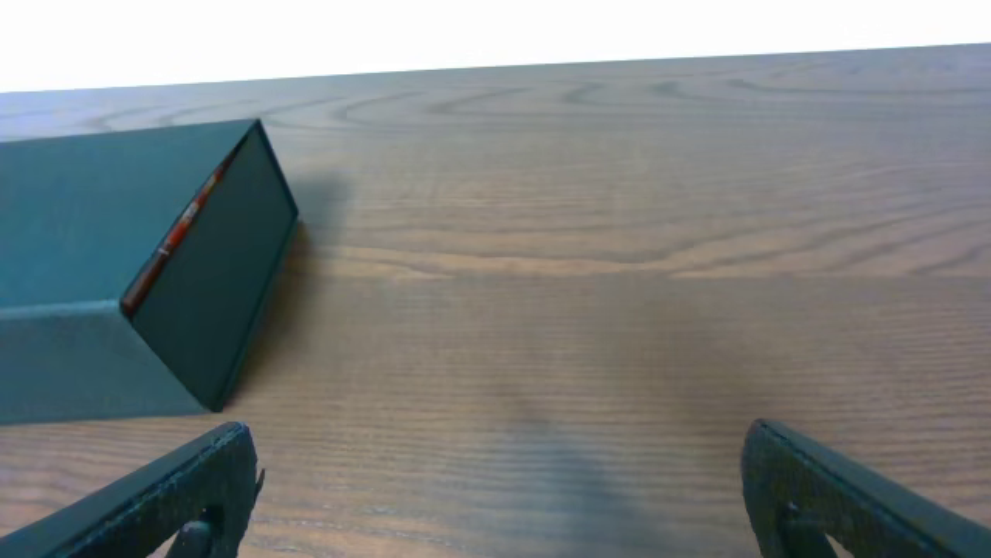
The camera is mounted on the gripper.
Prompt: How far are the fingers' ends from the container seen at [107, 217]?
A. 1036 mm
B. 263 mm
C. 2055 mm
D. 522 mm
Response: B

